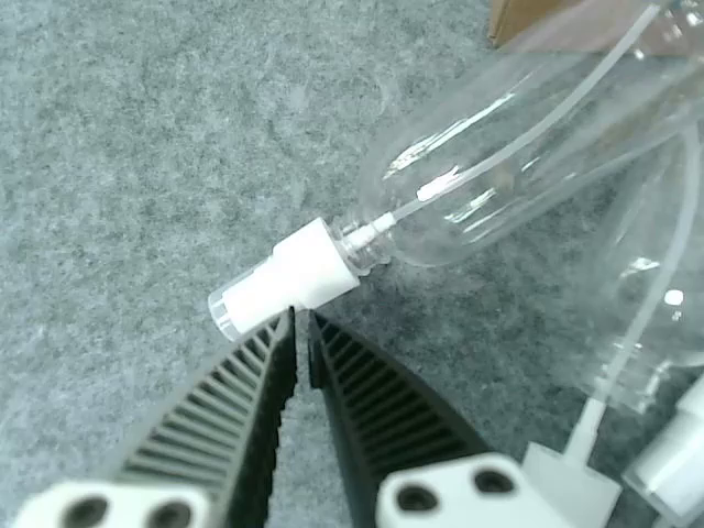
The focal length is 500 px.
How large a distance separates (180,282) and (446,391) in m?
0.086

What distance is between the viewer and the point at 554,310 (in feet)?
0.460

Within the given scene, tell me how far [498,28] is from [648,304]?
8.7 cm

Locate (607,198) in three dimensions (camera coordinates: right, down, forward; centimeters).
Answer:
(7.5, -2.0, 14.5)

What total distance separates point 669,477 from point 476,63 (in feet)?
0.414

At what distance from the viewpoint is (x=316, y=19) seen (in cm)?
16.4

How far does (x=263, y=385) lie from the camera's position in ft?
0.327

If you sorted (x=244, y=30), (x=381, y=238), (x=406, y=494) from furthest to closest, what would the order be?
1. (x=244, y=30)
2. (x=381, y=238)
3. (x=406, y=494)

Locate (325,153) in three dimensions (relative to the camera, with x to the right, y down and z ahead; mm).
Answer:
(-8, -36, 156)

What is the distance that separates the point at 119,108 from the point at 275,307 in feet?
0.304

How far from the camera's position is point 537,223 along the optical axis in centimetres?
14.5

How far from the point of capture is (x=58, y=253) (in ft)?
0.525

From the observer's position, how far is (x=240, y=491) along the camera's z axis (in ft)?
0.258

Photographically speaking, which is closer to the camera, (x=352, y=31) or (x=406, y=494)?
(x=406, y=494)

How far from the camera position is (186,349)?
0.150m

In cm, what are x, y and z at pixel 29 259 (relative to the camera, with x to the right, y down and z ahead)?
(-10.4, -0.3, 16.1)

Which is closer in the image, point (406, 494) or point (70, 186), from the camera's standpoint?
point (406, 494)

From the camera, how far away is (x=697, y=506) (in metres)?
0.122

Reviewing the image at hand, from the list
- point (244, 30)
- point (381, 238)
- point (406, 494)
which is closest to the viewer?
point (406, 494)

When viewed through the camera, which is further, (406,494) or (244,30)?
(244,30)

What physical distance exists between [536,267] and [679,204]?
4.2 centimetres

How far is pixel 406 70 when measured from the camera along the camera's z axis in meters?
0.157

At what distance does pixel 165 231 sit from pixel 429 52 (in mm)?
101
